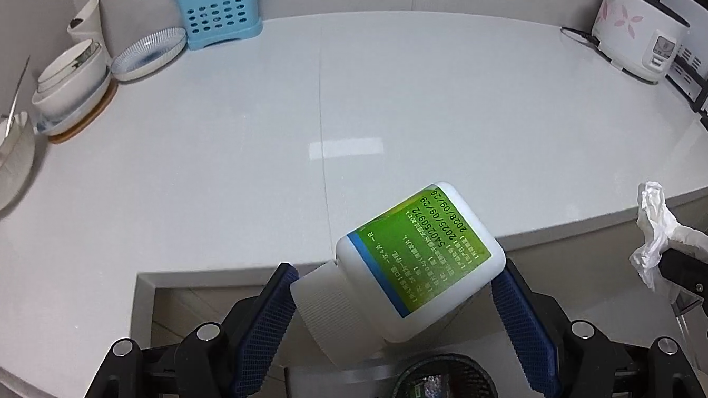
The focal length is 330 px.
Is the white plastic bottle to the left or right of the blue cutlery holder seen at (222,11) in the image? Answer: right
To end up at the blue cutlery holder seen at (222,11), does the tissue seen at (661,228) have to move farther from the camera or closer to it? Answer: farther
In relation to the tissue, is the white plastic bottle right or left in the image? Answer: left
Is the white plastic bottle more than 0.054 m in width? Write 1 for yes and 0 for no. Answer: 0
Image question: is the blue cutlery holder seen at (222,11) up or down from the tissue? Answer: up
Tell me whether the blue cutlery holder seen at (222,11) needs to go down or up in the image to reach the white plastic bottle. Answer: down
